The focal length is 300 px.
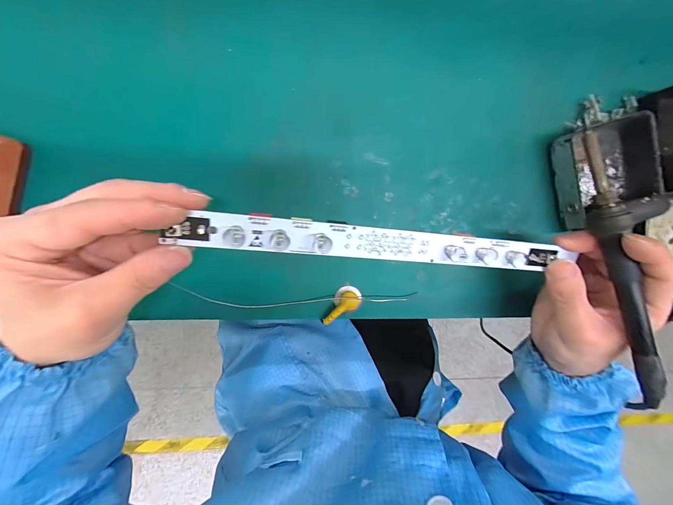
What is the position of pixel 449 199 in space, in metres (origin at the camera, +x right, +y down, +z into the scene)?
(0.104, -0.049, 0.274)

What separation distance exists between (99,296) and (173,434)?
3.714 feet

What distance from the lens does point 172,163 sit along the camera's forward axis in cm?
38.3

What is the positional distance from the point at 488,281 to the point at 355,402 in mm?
225

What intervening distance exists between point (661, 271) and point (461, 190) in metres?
0.143

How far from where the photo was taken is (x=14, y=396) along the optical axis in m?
0.159

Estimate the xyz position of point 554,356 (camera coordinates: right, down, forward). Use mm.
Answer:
(175, 84, 239)

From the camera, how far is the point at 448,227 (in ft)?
0.908

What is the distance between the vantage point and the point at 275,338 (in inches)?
15.99

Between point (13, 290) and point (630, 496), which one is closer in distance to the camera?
point (13, 290)

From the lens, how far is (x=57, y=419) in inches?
6.57

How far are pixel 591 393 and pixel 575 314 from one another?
0.074m

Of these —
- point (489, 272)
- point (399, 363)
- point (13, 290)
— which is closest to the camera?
point (13, 290)

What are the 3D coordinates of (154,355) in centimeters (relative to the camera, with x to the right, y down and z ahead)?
(-59.3, 33.4, 96.7)

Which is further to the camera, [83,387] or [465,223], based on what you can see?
[465,223]

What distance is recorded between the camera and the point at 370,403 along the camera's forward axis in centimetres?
38.0

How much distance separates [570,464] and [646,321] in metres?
0.177

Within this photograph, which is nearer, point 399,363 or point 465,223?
point 465,223

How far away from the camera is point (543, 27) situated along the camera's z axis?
0.951 feet

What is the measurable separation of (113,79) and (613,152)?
525 millimetres

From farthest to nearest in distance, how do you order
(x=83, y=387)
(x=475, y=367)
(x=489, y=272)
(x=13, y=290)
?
(x=475, y=367) > (x=489, y=272) > (x=83, y=387) > (x=13, y=290)

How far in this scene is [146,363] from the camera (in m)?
0.967

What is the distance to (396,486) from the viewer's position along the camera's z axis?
0.775 ft
